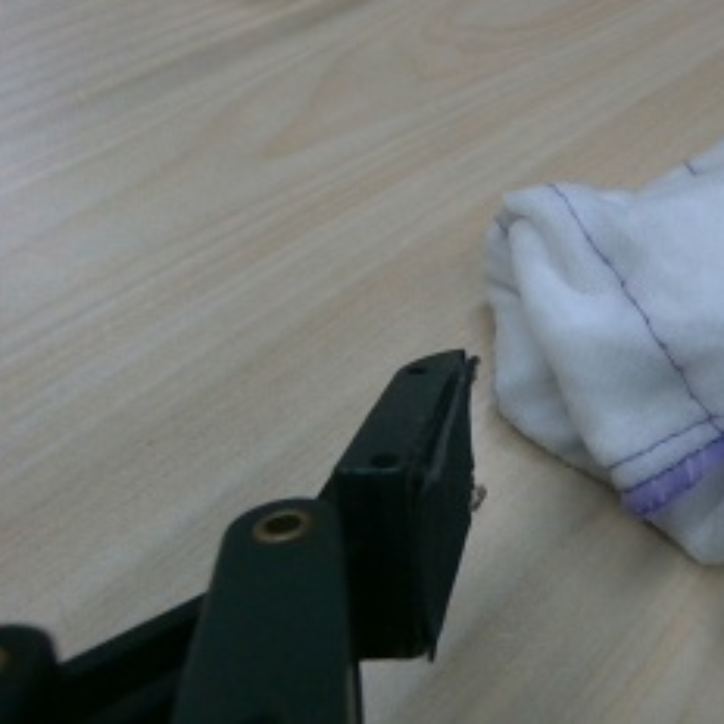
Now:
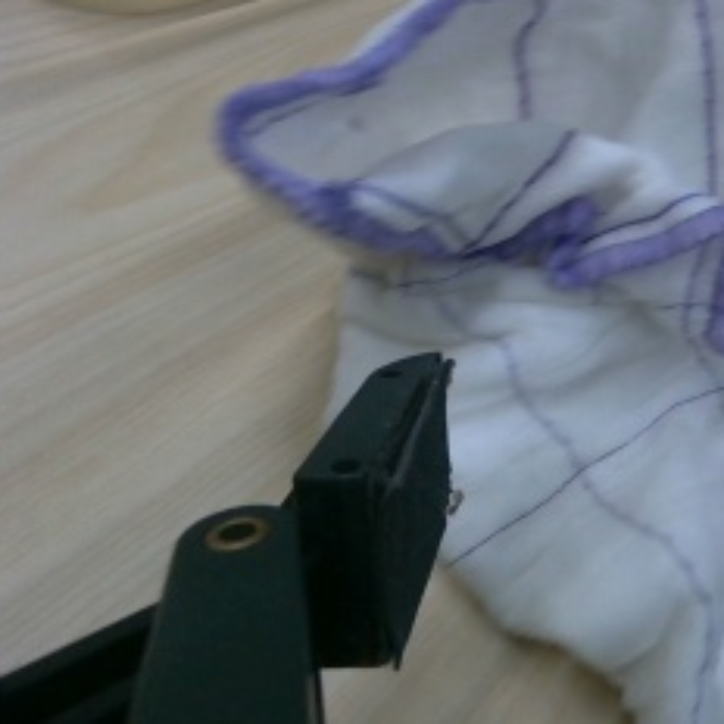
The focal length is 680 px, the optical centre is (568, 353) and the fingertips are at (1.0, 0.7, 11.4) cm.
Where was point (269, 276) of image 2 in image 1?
[433, 207]
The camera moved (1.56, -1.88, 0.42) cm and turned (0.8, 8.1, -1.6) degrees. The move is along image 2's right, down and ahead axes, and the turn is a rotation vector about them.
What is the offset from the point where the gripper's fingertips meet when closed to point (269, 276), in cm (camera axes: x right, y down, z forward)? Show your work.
Match in image 1: (433, 207)
Lens distortion: small
Corrected for the turn = (433, 207) rotated by (-0.8, -8.1, 1.6) degrees = (334, 206)
Disparity in y = 206 - 276 = -70 px
Pixels from centre = 206 - 353 = -147 px
Depth = (focal length * move down - pixels from centre * move ahead) / disparity = (680 * (-1.88) - (-147) * 0.42) / (-70) = (-1278.4 - (-61.74)) / (-70) = -1216.66 / (-70) = 17.4 cm
Right of the camera = (x - centre x) * depth / focal length = (269 - 568) * 17.4 / 680 = -7.7 cm
Down from the camera = (y - centre y) * depth / focal length = (276 - 353) * 17.4 / 680 = -2.0 cm
Offset = (right, down, depth) - fingertips = (-7.7, -2.0, 17.4) - (1.0, 0.7, 11.4) = (-8.7, -2.7, 6.0) cm
Would the fingertips close on that exact spot? no
